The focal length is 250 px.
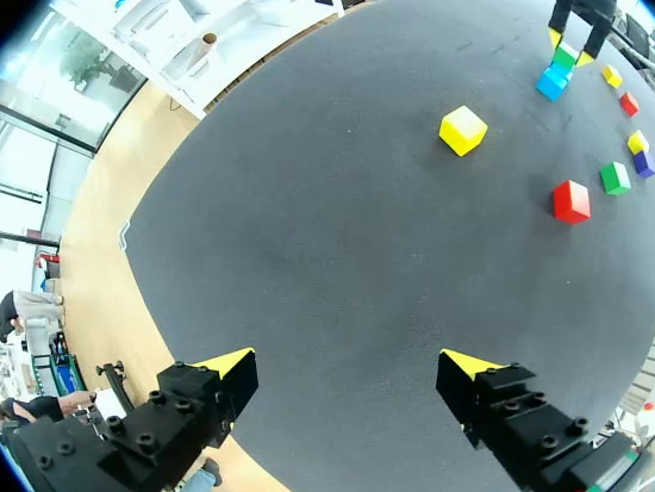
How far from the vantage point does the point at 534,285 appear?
0.163 meters

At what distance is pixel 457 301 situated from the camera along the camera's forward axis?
7.10 inches

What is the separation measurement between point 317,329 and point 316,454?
0.137 m

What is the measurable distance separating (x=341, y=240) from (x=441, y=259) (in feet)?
0.280

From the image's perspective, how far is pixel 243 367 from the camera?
0.097 m

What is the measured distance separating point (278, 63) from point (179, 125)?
5.120 ft

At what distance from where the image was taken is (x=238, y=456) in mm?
855

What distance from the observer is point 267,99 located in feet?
0.860

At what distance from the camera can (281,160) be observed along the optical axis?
241mm

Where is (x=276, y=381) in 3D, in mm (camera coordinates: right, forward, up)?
(-50, 208, -126)

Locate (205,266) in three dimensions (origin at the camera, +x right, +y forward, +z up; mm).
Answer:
(-131, 246, -20)

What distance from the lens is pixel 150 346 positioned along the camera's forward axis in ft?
3.801

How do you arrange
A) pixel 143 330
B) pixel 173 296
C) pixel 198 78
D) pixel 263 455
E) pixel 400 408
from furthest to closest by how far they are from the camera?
pixel 143 330 → pixel 198 78 → pixel 173 296 → pixel 263 455 → pixel 400 408

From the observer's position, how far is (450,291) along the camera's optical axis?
0.183 metres

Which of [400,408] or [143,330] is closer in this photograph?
[400,408]

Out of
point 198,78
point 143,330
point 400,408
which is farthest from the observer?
point 143,330

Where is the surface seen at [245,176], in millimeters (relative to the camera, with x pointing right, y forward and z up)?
(-87, 249, 73)

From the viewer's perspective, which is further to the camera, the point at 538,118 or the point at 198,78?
the point at 198,78

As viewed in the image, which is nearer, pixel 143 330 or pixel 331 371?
pixel 331 371

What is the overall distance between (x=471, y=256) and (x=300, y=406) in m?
0.204

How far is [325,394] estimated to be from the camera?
0.195 m

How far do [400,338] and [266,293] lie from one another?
125 millimetres

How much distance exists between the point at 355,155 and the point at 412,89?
105 millimetres
